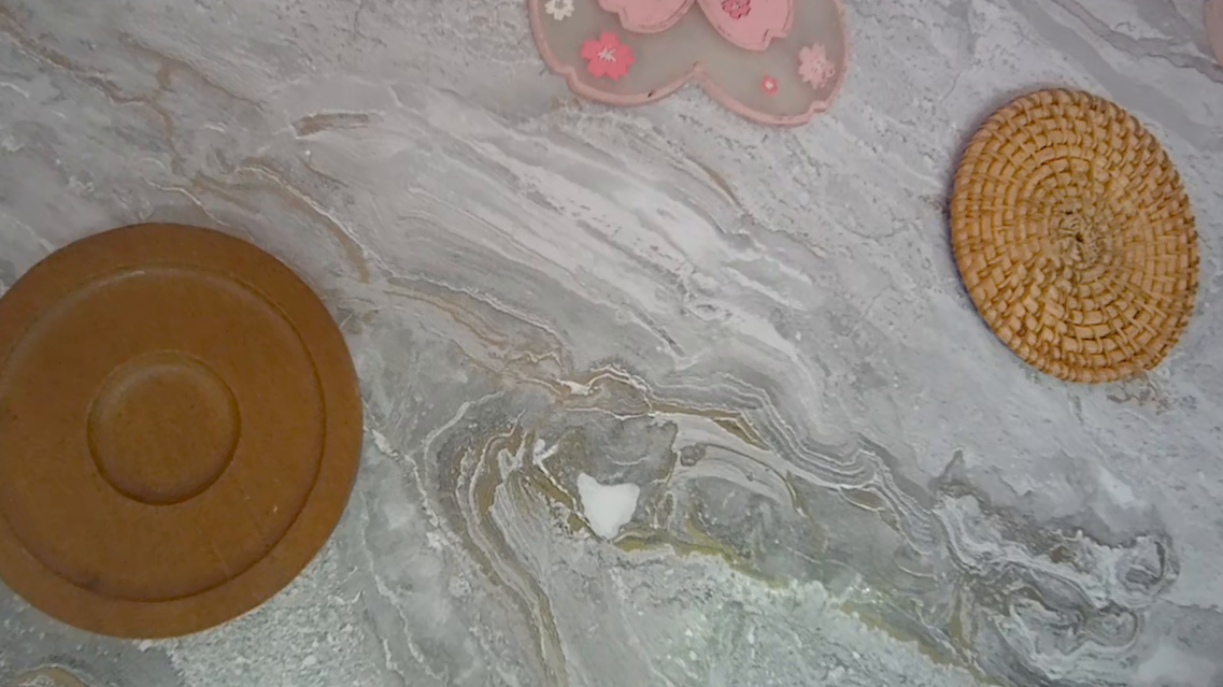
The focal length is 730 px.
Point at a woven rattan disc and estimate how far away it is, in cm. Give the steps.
Pixel: (1072, 220)
Opposite edges: (1027, 96), (1121, 377)
Apparent size = √((1121 - 1027)² + (377 - 96)²) = 296 px
Physical size ≈ 10.6 cm
Depth = focal length · physical size / apparent size = 730 · 10.6 / 296 = 26.1 cm
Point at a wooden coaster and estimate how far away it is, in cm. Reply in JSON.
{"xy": [155, 396], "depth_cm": 21.1}
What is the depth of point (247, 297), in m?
0.215
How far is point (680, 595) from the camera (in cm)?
23.6
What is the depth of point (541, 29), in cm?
24.9
